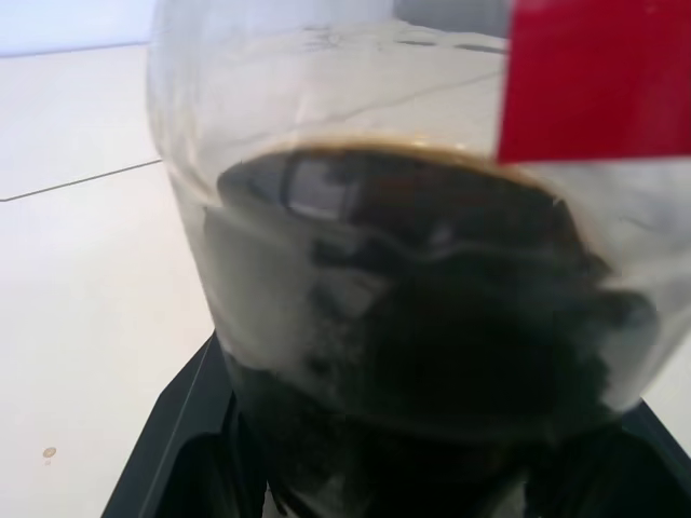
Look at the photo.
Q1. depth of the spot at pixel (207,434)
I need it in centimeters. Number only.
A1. 6.1

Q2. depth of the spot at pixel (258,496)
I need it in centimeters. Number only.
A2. 6.9

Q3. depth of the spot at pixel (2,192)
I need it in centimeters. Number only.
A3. 22.7

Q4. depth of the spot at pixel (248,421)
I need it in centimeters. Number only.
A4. 6.8

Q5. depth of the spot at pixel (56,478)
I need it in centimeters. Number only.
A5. 11.1

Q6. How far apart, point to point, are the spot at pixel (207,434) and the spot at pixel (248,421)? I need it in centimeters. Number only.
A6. 0.8

